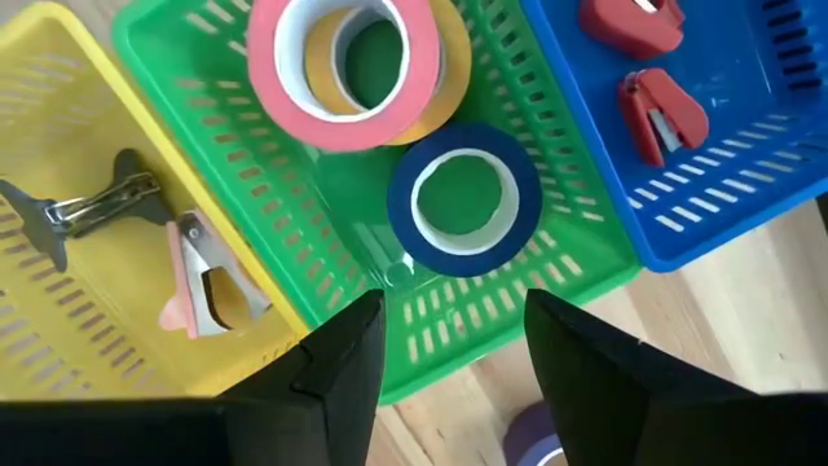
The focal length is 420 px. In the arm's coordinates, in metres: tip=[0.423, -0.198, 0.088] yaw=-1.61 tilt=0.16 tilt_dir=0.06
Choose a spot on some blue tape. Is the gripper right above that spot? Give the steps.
Blue tape: at (456, 201)
Where the gripper would land: (449, 250)
Error right in the image ~ 0.004 m
Error up in the image ~ 0.016 m
Image right, in the arm's axes = (cos(yaw), sin(yaw)) = (cos(-1.61), sin(-1.61)) = (-0.039, -0.999)
Image up, in the arm's axes = (-sin(yaw), cos(yaw)) = (0.999, -0.039)
Move = error right * image right + error up * image up = 0.004 * (-0.039, -0.999) + 0.016 * (0.999, -0.039) = (0.016, -0.005) m
Goal = tip + move = (0.423, -0.198) + (0.016, -0.005) = (0.439, -0.203) m
Length of the move = sqrt(0.016**2 + (-0.005)**2) = 0.017 m
Lined up (within 0.02 m)? 0.017 < 0.02, so yes
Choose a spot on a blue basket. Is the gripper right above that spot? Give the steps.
Blue basket: at (725, 168)
Where the gripper would land: (449, 250)
Error right in the image ~ 0.108 m
Error up in the image ~ 0.033 m
Image right, in the arm's axes = (cos(yaw), sin(yaw)) = (cos(-1.61), sin(-1.61)) = (-0.039, -0.999)
Image up, in the arm's axes = (-sin(yaw), cos(yaw)) = (0.999, -0.039)
Move = error right * image right + error up * image up = 0.108 * (-0.039, -0.999) + 0.033 * (0.999, -0.039) = (0.029, -0.109) m
Goal = tip + move = (0.423, -0.198) + (0.029, -0.109) = (0.452, -0.307) m
Length of the move = sqrt(0.029**2 + (-0.109)**2) = 0.113 m
Lined up (within 0.02 m)? 0.113 >= 0.02, so no
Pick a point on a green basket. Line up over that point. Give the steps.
Green basket: at (233, 194)
Where the gripper would land: (449, 250)
Error right in the image ~ -0.072 m
Error up in the image ~ 0.024 m
Image right, in the arm's axes = (cos(yaw), sin(yaw)) = (cos(-1.61), sin(-1.61)) = (-0.039, -0.999)
Image up, in the arm's axes = (-sin(yaw), cos(yaw)) = (0.999, -0.039)
Move = error right * image right + error up * image up = -0.072 * (-0.039, -0.999) + 0.024 * (0.999, -0.039) = (0.027, 0.071) m
Goal = tip + move = (0.423, -0.198) + (0.027, 0.071) = (0.450, -0.127) m
Length of the move = sqrt(0.027**2 + 0.071**2) = 0.076 m
Lined up already (within 0.02 m)? 0.076 >= 0.02, so no
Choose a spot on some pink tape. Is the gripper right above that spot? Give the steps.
Pink tape: at (346, 52)
Where the gripper would land: (449, 250)
Error right in the image ~ -0.041 m
Error up in the image ~ 0.076 m
Image right, in the arm's axes = (cos(yaw), sin(yaw)) = (cos(-1.61), sin(-1.61)) = (-0.039, -0.999)
Image up, in the arm's axes = (-sin(yaw), cos(yaw)) = (0.999, -0.039)
Move = error right * image right + error up * image up = -0.041 * (-0.039, -0.999) + 0.076 * (0.999, -0.039) = (0.078, 0.038) m
Goal = tip + move = (0.423, -0.198) + (0.078, 0.038) = (0.501, -0.160) m
Length of the move = sqrt(0.078**2 + 0.038**2) = 0.087 m
Lined up (within 0.02 m)? 0.087 >= 0.02, so no
